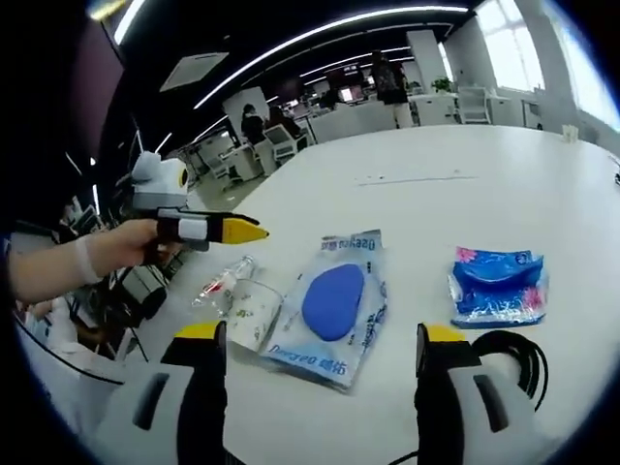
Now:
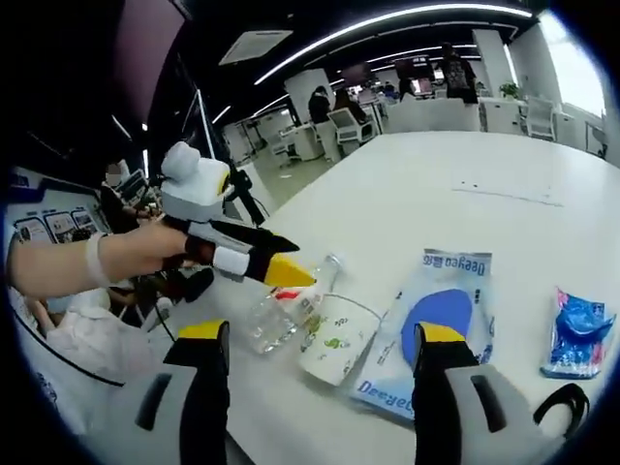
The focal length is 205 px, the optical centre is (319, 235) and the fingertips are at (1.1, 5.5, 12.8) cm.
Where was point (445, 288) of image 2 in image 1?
[337, 265]
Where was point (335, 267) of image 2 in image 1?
[251, 265]
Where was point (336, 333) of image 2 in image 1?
[242, 306]
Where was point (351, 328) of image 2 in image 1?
[254, 302]
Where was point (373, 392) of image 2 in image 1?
[280, 352]
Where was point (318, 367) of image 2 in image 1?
[234, 334]
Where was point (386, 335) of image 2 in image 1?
[290, 308]
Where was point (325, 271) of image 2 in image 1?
[244, 269]
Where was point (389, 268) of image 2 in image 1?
[295, 258]
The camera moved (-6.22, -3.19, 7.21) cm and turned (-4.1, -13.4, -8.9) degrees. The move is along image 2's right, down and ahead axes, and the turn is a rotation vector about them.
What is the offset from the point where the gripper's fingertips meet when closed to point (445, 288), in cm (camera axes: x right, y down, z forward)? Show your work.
Match in image 1: (337, 265)
Lens distortion: too large to triangulate
Estimated depth ≈ 20.8 cm
Right of the camera ≈ 15.2 cm
Down from the camera ≈ 6.4 cm
From the fingertips = (right, down, depth) - fingertips = (15.2, 6.4, 20.8) - (1.1, 5.5, 12.8) = (14.1, 0.9, 8.0) cm
Between the fingers? no
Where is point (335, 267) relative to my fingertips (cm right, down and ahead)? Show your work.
Match in image 1: (251, 265)
Lens distortion: too large to triangulate
Estimated depth ≈ 27.7 cm
Right of the camera = (x - centre x) * depth / focal length = (335 - 319) * 27.7 / 205 = 2.2 cm
Down from the camera = (y - centre y) * depth / focal length = (267 - 235) * 27.7 / 205 = 4.3 cm
From the fingertips = (right, down, depth) - fingertips = (2.2, 4.3, 27.7) - (1.1, 5.5, 12.8) = (1.1, -1.2, 14.9) cm
Between the fingers? no
